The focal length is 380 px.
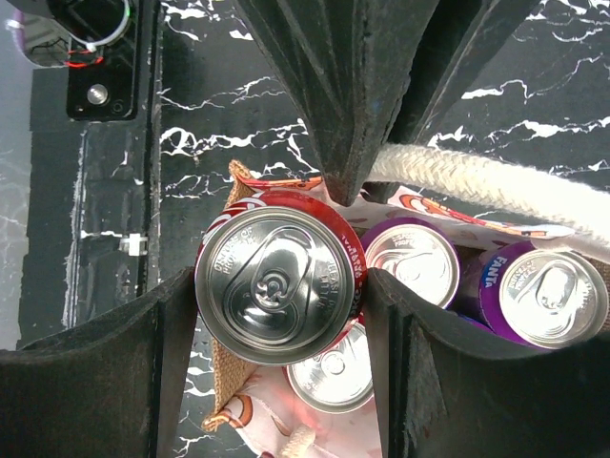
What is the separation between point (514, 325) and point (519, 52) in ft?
0.836

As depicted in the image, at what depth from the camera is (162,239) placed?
1.139 ft

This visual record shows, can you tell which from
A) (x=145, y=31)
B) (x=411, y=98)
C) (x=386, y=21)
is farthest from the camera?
(x=145, y=31)

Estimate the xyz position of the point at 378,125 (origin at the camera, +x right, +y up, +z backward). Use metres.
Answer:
(0.017, 0.025, -0.087)

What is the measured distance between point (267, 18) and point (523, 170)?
0.074 meters

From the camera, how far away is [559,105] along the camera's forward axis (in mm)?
318

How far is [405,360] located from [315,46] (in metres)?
0.080

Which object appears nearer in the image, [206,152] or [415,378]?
[415,378]

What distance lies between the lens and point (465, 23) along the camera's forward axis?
0.071m

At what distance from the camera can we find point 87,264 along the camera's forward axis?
0.354 metres

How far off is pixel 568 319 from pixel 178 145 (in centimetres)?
32.8

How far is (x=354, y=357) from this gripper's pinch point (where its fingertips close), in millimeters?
86

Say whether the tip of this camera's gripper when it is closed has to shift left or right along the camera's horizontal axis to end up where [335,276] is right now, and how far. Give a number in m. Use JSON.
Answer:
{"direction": "right", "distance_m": 0.018}

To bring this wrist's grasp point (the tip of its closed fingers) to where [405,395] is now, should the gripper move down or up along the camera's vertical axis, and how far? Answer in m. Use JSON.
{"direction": "down", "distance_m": 0.026}

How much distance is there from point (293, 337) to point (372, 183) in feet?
0.189

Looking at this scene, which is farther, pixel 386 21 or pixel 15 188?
pixel 15 188

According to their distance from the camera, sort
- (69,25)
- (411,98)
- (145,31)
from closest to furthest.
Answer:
(411,98) < (69,25) < (145,31)

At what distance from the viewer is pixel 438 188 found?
9.1 centimetres

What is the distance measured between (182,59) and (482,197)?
0.354m

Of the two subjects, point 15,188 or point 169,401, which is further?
point 15,188

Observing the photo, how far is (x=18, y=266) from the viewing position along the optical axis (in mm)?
360

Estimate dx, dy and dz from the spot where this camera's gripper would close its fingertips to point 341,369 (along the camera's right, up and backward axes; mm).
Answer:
(28, -60, -59)

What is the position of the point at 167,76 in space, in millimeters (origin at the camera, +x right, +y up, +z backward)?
(-134, 150, -359)

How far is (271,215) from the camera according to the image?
0.126 meters

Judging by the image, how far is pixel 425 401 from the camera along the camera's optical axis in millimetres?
83

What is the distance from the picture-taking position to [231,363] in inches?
7.63

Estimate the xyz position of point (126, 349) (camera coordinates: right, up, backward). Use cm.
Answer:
(-3.7, -2.4, -7.7)
